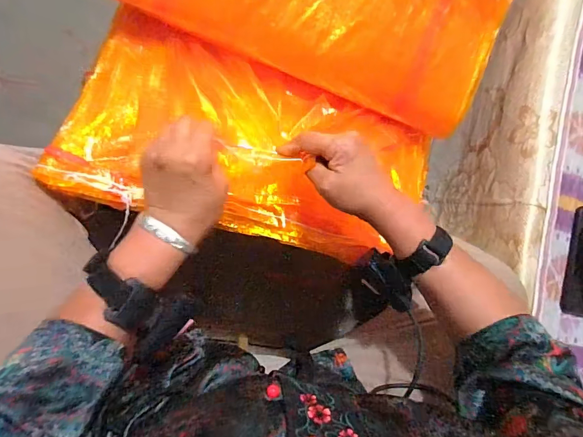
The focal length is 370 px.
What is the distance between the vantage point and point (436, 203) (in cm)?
72.6

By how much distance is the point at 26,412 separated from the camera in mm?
258

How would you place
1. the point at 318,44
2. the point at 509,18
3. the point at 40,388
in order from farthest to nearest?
1. the point at 509,18
2. the point at 318,44
3. the point at 40,388

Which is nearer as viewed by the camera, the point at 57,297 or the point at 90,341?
the point at 90,341

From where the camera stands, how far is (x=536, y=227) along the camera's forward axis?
53.2 cm

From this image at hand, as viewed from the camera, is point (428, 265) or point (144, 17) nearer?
point (428, 265)

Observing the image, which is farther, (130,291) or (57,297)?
(57,297)

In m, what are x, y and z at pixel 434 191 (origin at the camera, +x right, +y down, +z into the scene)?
(0.296, -0.055, 0.736)

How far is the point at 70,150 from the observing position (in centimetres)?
40.8

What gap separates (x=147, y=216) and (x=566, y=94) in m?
0.623

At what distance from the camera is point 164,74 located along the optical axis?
43.4cm

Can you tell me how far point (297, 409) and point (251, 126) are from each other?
0.289 metres

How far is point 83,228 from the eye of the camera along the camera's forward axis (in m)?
0.447

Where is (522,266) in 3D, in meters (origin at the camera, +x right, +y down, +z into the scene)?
(0.349, 0.073, 0.533)

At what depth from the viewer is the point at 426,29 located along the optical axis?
17.47 inches

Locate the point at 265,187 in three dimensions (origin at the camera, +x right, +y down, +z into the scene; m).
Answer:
(-0.028, -0.035, 0.417)

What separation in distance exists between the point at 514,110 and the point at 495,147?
64 mm

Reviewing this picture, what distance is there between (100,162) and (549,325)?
25.35 inches

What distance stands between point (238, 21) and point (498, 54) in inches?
19.00

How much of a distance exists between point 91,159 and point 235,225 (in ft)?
0.543

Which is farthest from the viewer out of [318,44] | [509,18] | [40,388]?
[509,18]

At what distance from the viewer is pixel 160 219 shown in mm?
318

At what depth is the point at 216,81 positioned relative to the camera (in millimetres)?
439
